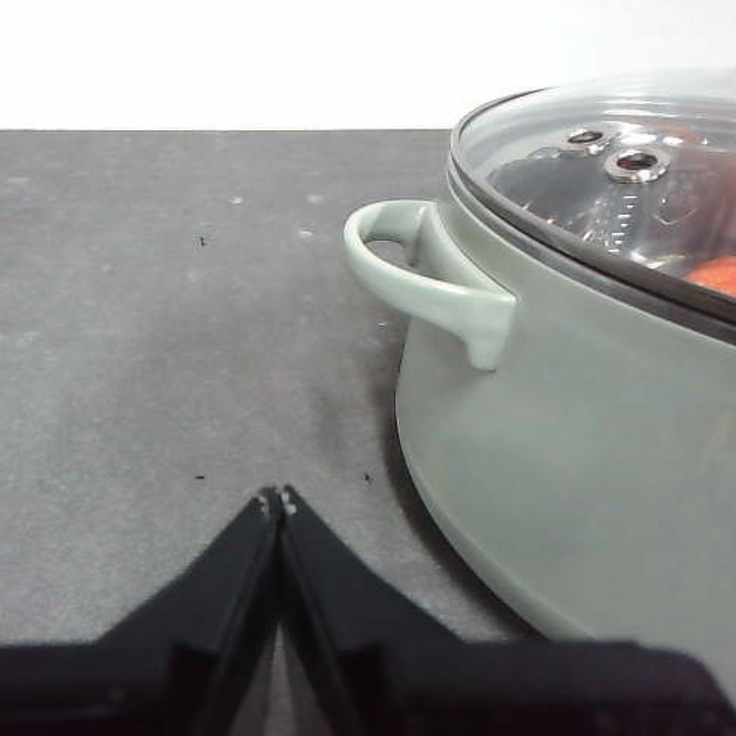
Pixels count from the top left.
**Question:** Quick sanity check: is the lid seen at [627, 172] closer than 0.1 meters to the end effector tips? Answer yes or no.
**Answer:** No

